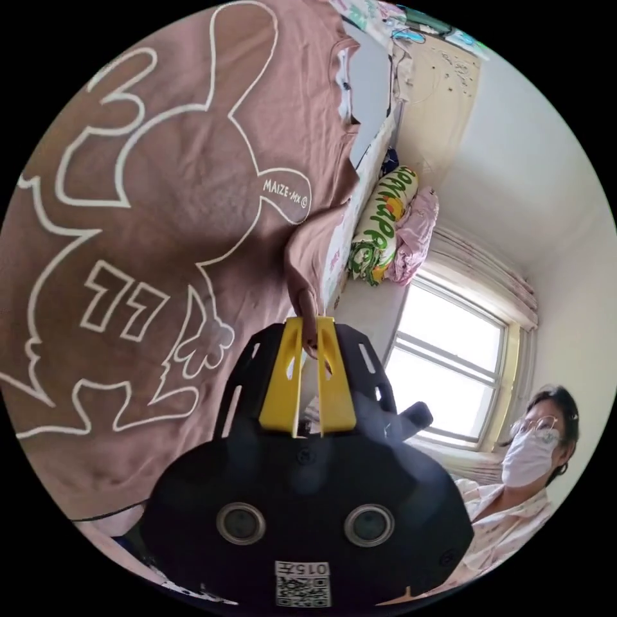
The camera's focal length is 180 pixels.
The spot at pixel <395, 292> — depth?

I'd say 178.8 centimeters.

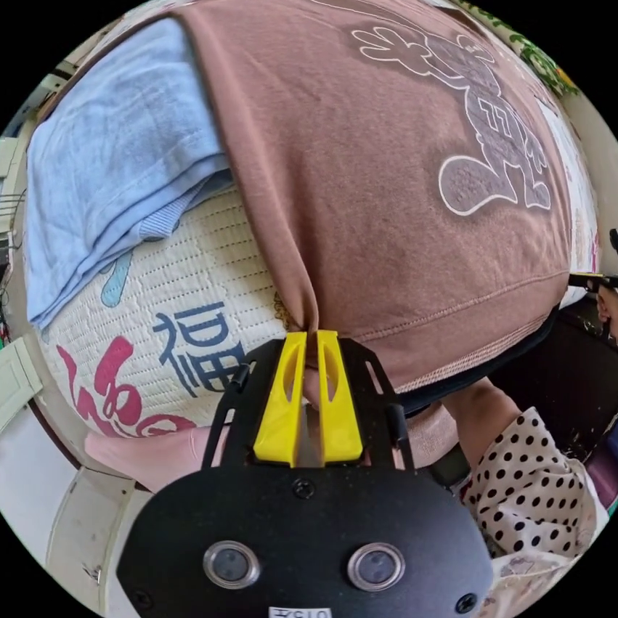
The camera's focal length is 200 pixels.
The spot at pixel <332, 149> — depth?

I'd say 11.0 centimeters.

